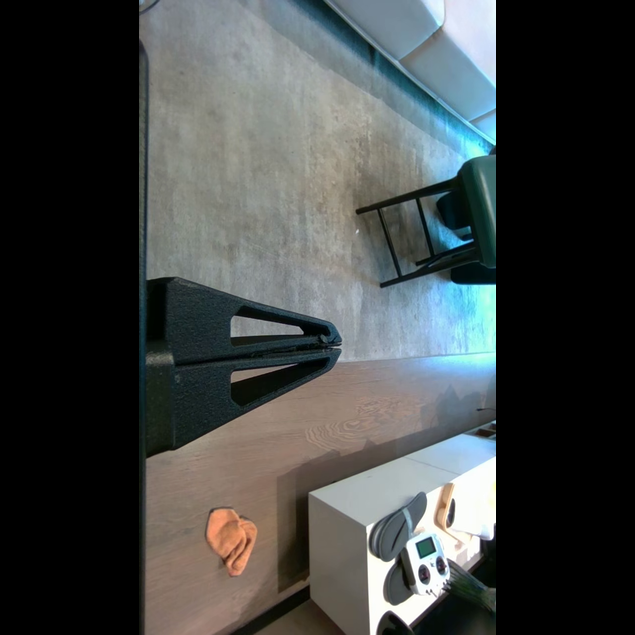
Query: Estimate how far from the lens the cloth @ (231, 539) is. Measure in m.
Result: 1.08
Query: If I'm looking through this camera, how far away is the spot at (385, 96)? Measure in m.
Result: 1.83
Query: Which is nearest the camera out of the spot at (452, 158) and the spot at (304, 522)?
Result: spot at (304, 522)
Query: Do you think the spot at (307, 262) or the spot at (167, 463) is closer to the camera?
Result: spot at (167, 463)
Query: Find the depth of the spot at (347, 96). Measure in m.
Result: 1.63
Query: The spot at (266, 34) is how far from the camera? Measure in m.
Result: 1.36
